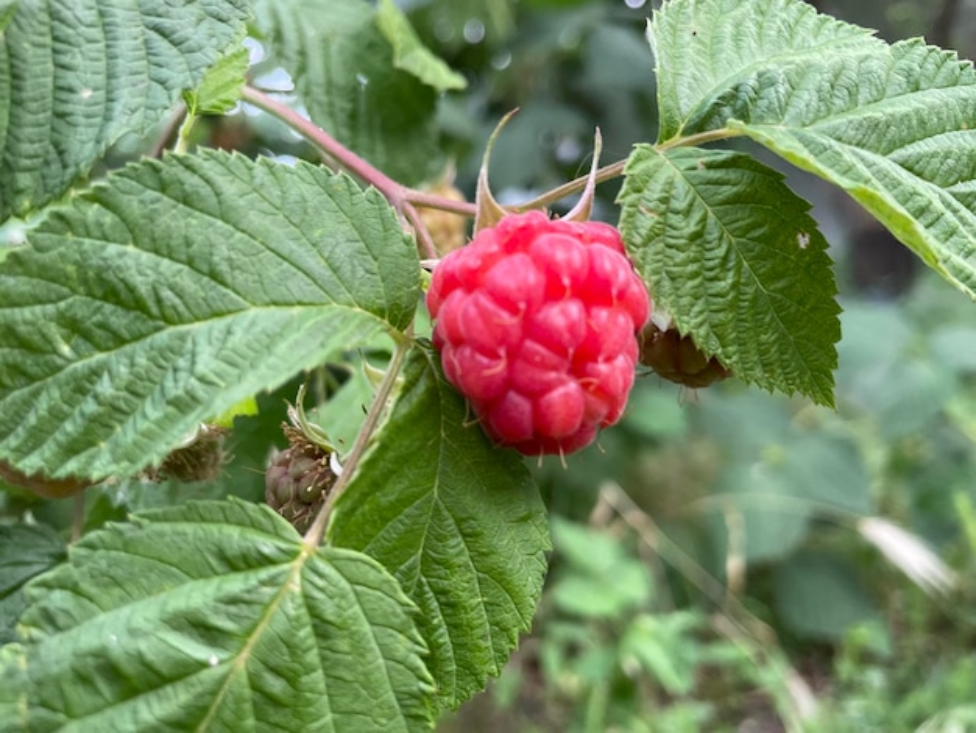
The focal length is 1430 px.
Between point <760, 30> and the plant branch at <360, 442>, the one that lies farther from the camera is point <760, 30>.
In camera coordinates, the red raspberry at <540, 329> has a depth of 120mm.
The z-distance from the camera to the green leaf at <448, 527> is 127mm.
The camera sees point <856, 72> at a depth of 140mm.
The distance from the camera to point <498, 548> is 128mm.
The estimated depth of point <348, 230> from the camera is 127mm.
